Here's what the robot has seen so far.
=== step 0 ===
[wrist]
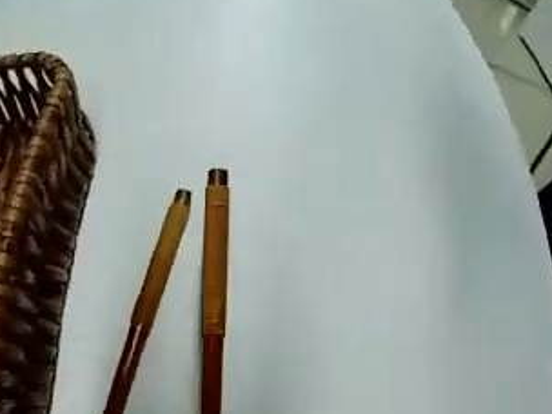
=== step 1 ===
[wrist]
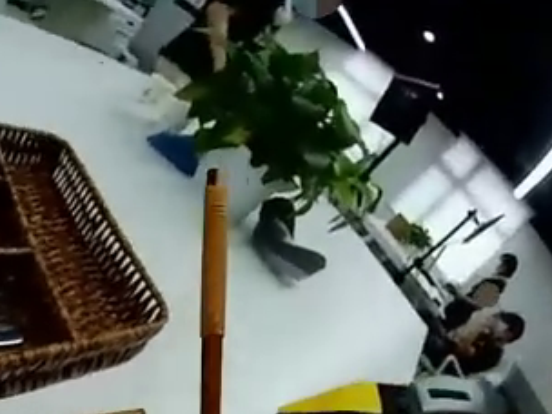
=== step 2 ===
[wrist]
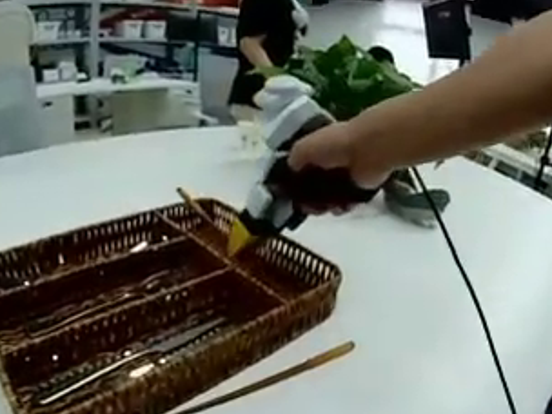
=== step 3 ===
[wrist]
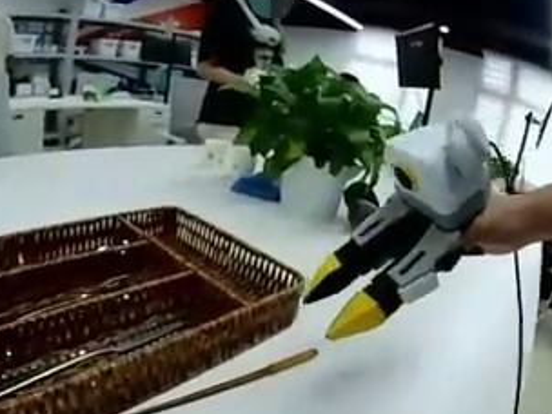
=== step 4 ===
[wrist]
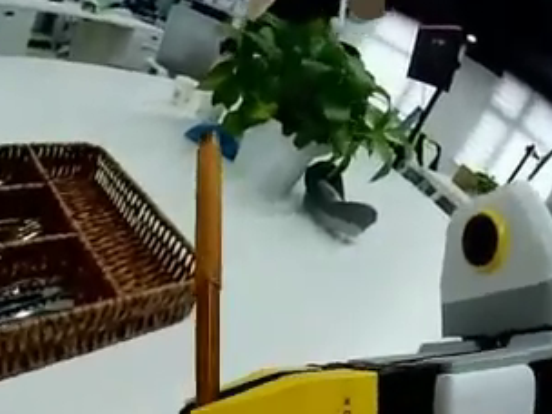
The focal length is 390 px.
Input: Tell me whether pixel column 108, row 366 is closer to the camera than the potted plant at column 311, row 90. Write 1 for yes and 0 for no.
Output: 1
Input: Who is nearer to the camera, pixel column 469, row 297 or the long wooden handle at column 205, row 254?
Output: The long wooden handle at column 205, row 254
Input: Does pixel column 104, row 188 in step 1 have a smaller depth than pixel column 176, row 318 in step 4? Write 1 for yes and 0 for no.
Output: 0
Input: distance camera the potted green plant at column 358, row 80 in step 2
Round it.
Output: 65 centimetres
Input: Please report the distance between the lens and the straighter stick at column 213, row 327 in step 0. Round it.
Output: 14 centimetres
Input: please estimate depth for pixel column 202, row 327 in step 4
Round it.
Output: 11 centimetres
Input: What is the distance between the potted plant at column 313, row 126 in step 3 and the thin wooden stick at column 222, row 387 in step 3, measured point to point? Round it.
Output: 51 centimetres
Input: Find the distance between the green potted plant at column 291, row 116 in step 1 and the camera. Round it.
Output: 56 centimetres
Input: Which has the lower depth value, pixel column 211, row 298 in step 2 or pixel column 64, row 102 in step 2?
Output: Pixel column 211, row 298 in step 2
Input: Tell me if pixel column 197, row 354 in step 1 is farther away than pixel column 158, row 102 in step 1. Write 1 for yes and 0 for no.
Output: 0
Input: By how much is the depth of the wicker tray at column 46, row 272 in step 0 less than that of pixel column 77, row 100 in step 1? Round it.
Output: 49 centimetres
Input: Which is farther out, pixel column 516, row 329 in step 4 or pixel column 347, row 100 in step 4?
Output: Pixel column 347, row 100 in step 4
